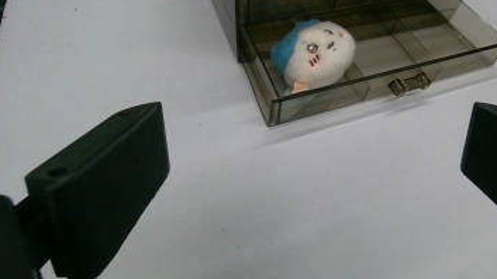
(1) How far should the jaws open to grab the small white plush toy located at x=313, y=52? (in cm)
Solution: The small white plush toy located at x=313, y=52: about 5.9 cm.
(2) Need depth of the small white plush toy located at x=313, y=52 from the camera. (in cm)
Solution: 21.5 cm from the camera.
